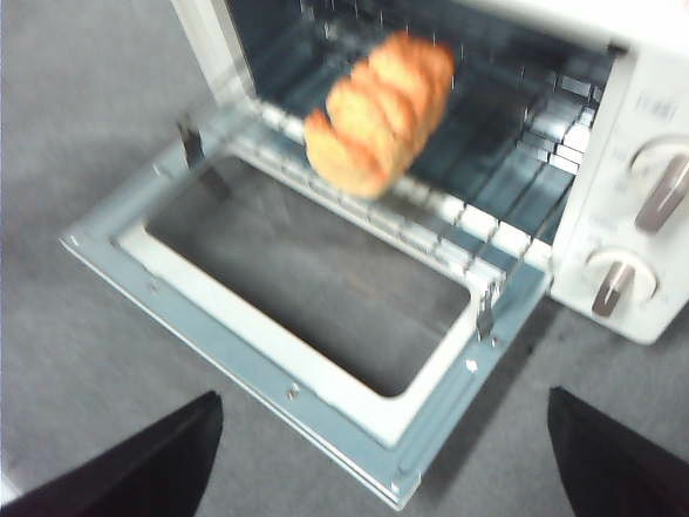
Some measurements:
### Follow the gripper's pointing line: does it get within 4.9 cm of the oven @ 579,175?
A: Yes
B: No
B

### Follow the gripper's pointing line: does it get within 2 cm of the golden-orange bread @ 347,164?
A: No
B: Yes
A

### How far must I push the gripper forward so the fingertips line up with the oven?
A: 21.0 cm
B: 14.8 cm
B

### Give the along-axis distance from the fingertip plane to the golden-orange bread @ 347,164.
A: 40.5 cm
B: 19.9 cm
B

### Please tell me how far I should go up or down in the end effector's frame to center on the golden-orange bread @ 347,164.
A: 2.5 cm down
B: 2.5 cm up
B

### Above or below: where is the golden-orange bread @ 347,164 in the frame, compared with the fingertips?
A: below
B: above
B

